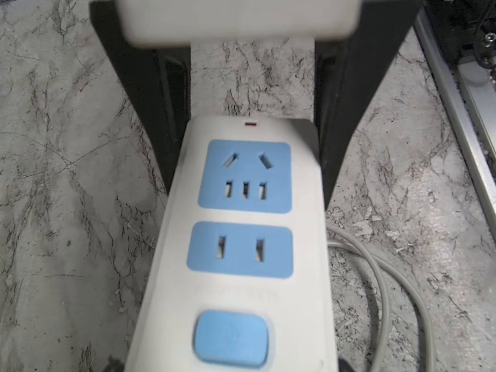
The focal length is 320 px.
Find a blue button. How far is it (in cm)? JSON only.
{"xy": [230, 336], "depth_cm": 8.2}
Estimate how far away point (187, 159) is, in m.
0.120
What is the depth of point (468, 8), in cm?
33.3
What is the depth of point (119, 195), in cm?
37.8
